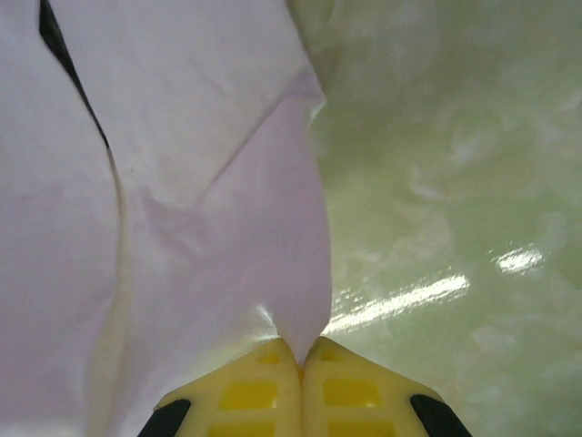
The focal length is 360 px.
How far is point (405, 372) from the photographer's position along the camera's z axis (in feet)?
0.674

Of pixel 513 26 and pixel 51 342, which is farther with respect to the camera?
pixel 51 342

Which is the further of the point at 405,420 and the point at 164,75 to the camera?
the point at 164,75

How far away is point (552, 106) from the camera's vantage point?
6.22 inches

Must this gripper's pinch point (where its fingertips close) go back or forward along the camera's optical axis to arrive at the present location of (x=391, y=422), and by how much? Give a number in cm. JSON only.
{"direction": "back", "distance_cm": 3.5}

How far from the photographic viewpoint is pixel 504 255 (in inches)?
6.99

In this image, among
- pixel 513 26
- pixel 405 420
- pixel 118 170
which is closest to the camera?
pixel 405 420

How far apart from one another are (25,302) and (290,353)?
0.922 ft

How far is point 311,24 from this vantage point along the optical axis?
175mm

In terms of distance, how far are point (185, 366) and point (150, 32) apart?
19.9 cm

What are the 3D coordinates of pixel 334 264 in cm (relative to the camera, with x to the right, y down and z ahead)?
(2.3, 2.6, 20.1)

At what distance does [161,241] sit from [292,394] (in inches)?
7.20

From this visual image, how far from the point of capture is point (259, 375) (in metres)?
0.072

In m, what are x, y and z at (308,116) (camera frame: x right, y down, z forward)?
(0.008, -0.053, 0.185)

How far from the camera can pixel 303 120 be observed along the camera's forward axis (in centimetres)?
18.5

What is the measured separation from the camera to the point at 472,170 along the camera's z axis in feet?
0.565

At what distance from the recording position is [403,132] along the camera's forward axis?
0.176 meters

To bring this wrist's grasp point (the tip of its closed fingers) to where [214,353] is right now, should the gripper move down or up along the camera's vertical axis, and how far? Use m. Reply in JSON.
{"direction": "down", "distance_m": 0.042}

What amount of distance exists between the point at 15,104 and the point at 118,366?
0.193 meters

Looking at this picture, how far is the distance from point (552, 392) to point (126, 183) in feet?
0.895

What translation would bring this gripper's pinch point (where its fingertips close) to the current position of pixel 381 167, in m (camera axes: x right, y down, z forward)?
(0.044, -0.063, 0.090)

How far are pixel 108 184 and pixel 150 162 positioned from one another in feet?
0.125

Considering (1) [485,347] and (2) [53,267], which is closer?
(1) [485,347]

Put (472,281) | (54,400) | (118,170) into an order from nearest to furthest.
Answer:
1. (472,281)
2. (118,170)
3. (54,400)

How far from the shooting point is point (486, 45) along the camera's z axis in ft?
0.521

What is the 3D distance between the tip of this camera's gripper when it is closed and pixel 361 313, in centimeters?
11.8

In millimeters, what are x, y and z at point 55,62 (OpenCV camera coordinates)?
(-147, -97, 216)
